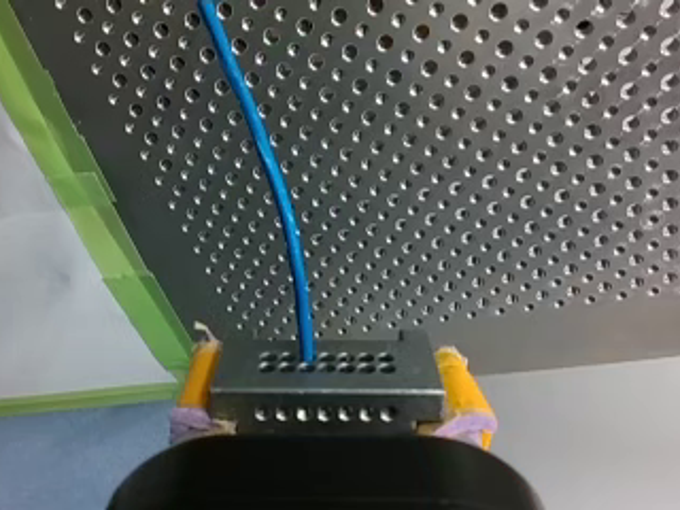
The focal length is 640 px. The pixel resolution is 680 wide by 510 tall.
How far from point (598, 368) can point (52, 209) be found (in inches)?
16.76

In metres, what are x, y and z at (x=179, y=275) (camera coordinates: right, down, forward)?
(-0.122, 0.015, 0.483)

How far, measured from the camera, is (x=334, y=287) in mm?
471

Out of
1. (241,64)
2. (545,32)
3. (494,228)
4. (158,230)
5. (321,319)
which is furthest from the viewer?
(321,319)

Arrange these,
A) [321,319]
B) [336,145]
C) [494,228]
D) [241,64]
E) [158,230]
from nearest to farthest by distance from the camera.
[241,64] → [336,145] → [494,228] → [158,230] → [321,319]

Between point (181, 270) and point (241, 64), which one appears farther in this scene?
point (181, 270)

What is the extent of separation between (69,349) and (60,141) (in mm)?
221

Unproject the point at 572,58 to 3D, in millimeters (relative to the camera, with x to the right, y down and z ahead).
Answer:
(123, -104, 347)

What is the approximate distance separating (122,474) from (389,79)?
0.57 meters

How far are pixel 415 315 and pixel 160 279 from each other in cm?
19.7

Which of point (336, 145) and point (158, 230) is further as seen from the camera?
point (158, 230)

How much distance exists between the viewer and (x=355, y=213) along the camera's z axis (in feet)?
1.40

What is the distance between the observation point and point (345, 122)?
1.265 ft

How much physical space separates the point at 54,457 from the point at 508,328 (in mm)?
544

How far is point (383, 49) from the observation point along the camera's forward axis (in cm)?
35.7

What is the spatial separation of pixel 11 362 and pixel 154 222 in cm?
25.4

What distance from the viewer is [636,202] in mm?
397

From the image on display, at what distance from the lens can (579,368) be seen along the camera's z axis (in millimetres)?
502

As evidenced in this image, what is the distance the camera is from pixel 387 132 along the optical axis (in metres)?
0.39

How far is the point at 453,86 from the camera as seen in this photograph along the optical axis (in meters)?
0.36

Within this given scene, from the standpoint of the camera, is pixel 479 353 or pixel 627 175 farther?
pixel 479 353

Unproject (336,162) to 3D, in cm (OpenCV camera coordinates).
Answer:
(-0.2, -5.8, 40.4)

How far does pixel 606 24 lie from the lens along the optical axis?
0.34 metres
